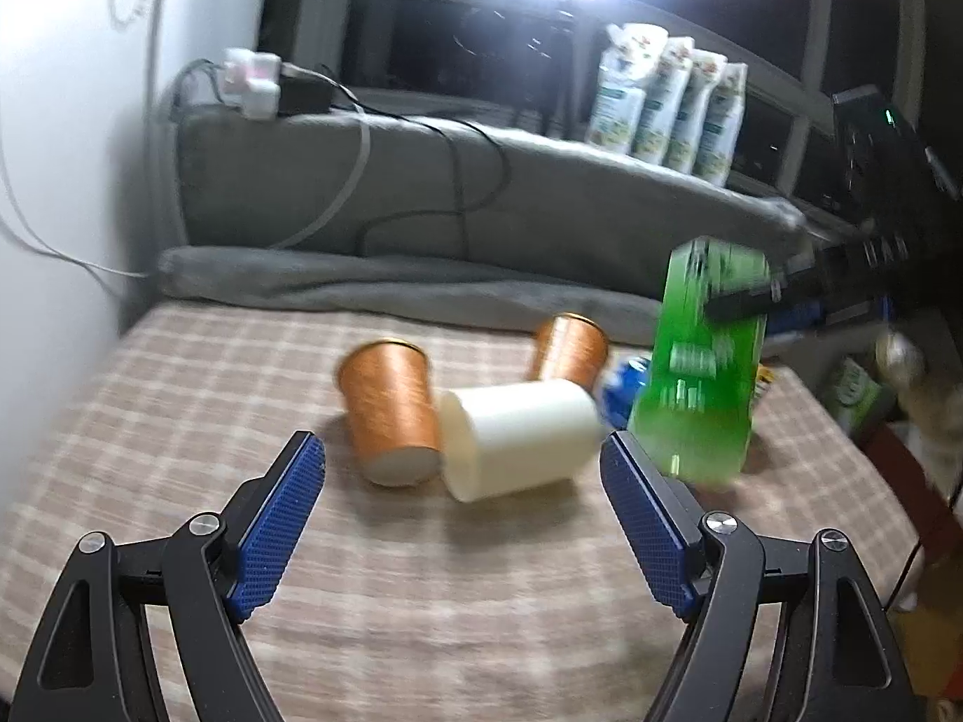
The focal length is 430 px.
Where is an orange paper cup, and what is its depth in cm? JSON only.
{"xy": [384, 379], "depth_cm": 27.7}
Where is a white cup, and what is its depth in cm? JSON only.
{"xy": [508, 438], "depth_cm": 24.7}
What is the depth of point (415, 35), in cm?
100.1
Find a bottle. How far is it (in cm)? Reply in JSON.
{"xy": [690, 417], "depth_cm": 18.8}
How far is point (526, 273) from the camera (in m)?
0.487
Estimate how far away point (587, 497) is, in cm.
28.7
